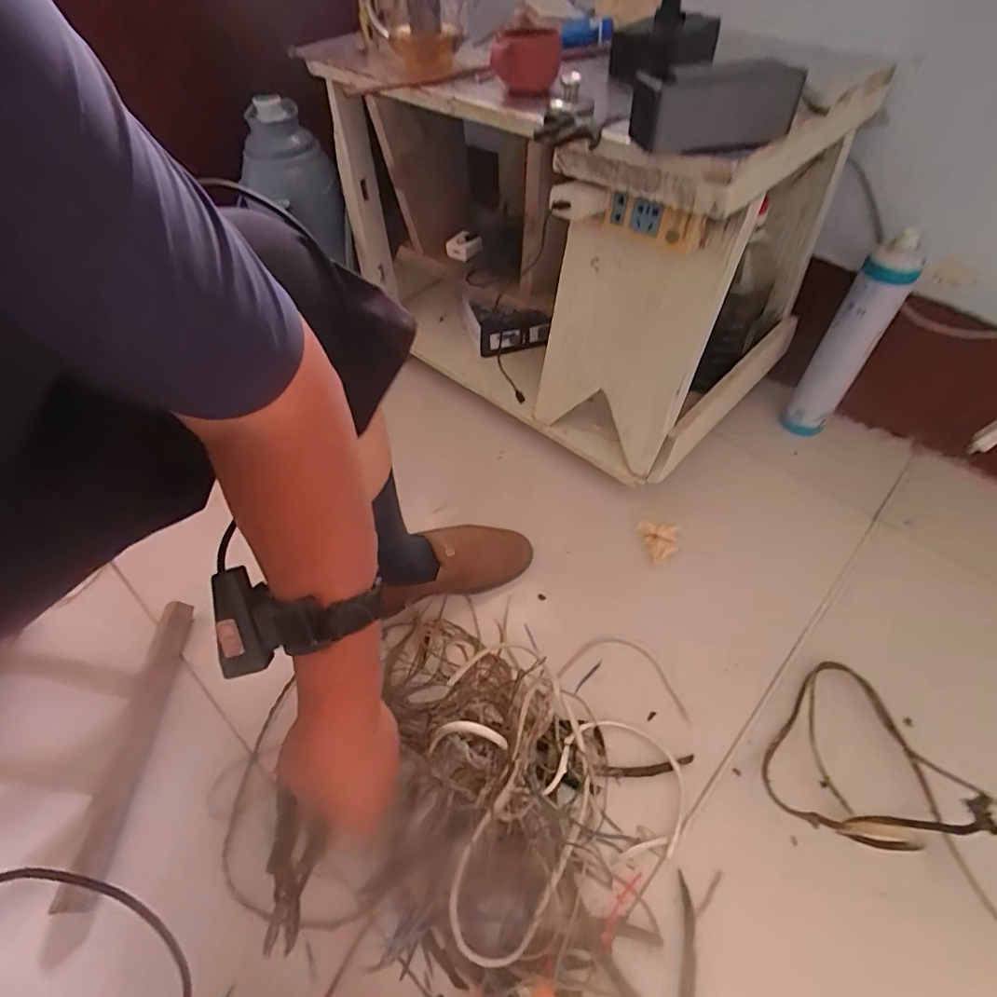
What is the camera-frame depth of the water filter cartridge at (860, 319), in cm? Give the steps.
Edges: (912, 228), (799, 435)
Real span across the view ≈ 33.8 cm
Apparent span = √((912 - 799)² + (435 - 228)²) = 236 px
Focal length ≈ 540 px
Depth = focal length · real span / apparent span = 540 · 33.8 / 236 = 77.3 cm
